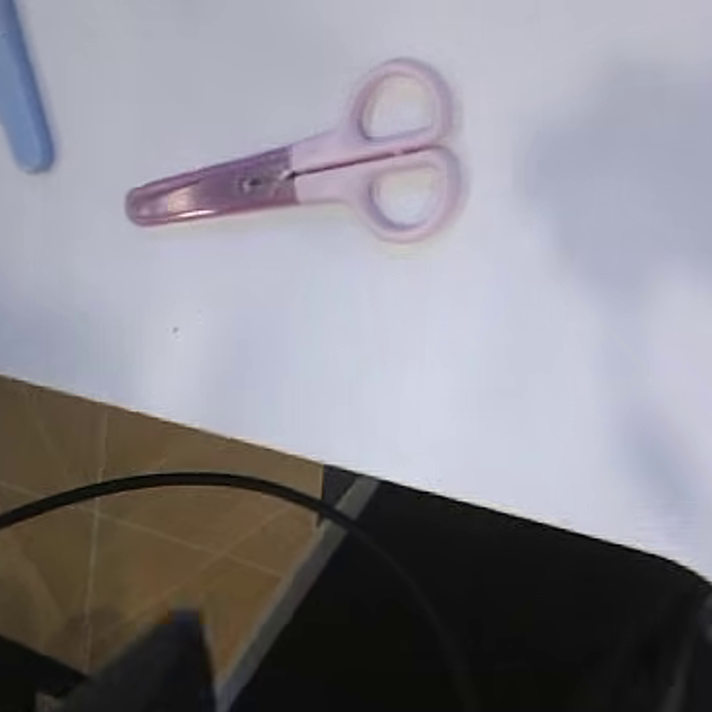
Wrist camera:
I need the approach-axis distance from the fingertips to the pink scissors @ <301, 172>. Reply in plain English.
Only counting the approach direction, the pink scissors @ <301, 172> is forward of the fingertip plane by 22.0 cm.
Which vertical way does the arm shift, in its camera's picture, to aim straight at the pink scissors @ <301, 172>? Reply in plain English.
To be aimed dead at the pink scissors @ <301, 172>, I should move in my camera view up.
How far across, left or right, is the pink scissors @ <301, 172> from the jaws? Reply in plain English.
The sideways correction needed to align the end effector with the pink scissors @ <301, 172> is 4.2 cm to the left.
